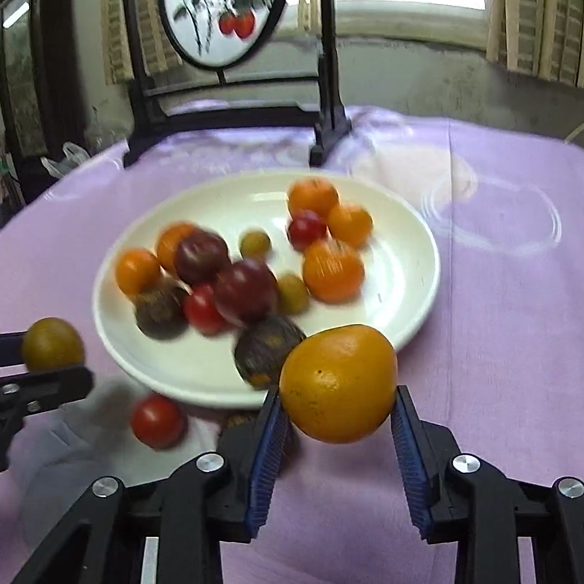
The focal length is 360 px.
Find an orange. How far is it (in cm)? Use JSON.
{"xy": [338, 383], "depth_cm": 10.1}
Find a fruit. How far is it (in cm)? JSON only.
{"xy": [52, 344], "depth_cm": 13.1}
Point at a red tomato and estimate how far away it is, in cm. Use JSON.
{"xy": [157, 421], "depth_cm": 16.5}
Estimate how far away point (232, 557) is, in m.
0.135
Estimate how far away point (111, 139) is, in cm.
123.5
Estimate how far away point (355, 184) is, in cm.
32.1
